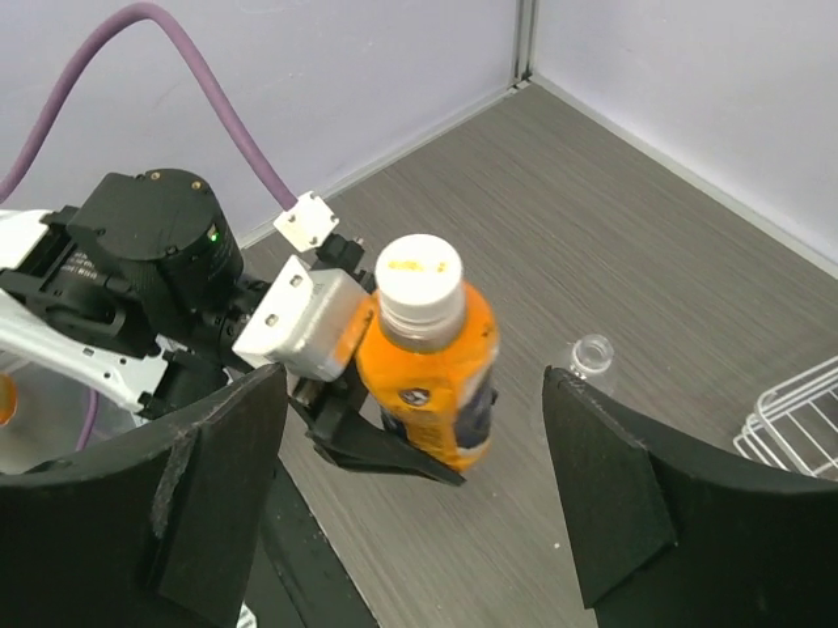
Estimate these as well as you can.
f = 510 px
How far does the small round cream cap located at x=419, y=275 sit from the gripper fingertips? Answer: Close to 3.7 centimetres.
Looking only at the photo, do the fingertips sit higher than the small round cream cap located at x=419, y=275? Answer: No.
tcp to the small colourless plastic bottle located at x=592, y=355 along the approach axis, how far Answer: 16.5 centimetres ahead.
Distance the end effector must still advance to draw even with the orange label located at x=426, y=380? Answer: Around 2.5 centimetres forward.
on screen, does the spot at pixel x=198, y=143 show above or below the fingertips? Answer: The spot at pixel x=198, y=143 appears above the fingertips in the picture.
